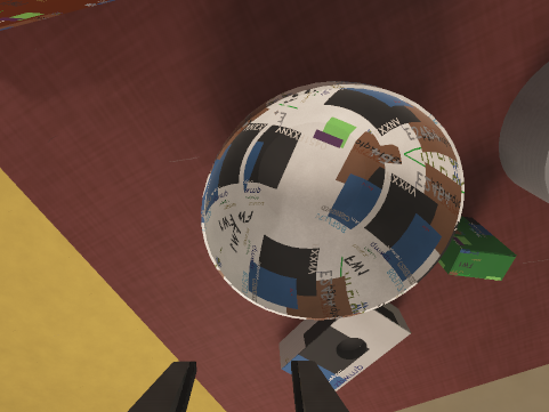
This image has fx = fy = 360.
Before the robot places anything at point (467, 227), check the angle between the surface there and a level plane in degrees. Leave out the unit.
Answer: 90
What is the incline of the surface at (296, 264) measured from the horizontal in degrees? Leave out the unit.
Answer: 61
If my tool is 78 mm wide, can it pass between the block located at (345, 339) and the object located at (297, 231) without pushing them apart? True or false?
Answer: False.
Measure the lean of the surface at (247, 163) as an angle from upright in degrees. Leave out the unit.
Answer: 42
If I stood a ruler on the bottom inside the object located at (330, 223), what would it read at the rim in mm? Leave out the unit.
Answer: 74
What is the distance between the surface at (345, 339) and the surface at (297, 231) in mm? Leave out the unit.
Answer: 120
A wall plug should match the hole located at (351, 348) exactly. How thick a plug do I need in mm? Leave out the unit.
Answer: 28
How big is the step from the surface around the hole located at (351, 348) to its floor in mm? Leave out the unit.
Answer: 10
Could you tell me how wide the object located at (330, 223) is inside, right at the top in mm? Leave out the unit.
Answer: 144
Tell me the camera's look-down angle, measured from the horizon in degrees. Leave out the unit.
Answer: 64
